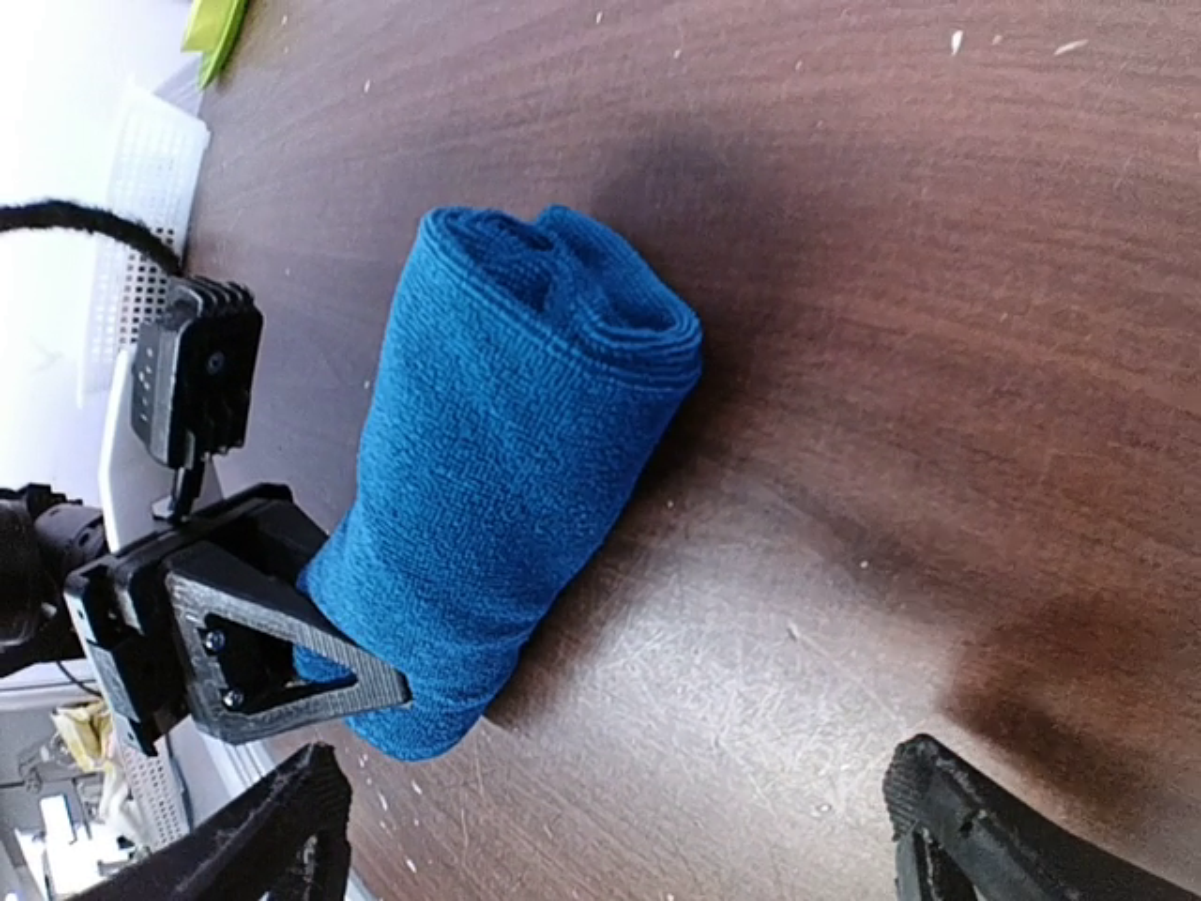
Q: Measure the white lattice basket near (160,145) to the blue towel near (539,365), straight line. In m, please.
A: 0.645
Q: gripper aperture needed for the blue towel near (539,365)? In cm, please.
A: 5.5
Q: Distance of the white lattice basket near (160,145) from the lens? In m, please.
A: 0.479
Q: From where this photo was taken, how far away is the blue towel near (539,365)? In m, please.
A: 0.105
